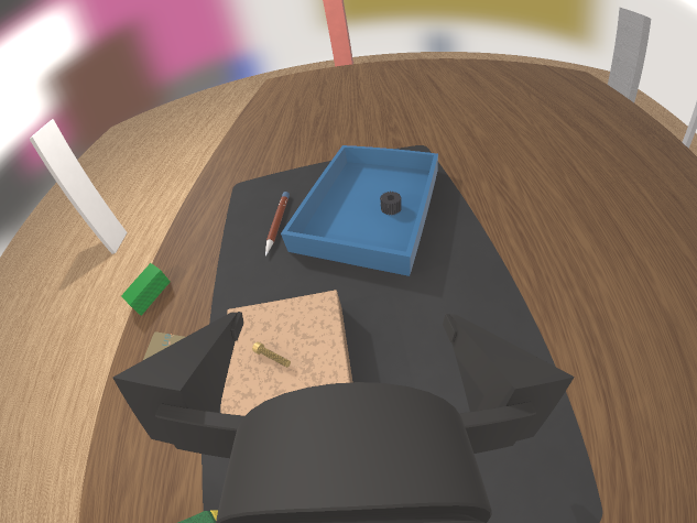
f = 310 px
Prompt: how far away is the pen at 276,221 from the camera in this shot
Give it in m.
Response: 0.372 m

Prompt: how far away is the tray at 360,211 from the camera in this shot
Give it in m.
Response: 0.371 m

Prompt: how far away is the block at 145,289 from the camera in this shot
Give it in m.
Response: 0.314 m

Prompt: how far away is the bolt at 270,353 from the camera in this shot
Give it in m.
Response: 0.227 m

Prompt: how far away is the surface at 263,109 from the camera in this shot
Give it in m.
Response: 0.680 m

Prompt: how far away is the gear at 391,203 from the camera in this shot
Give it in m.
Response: 0.349 m

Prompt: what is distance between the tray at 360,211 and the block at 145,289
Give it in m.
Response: 0.278 m

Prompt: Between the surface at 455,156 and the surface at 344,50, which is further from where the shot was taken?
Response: the surface at 344,50

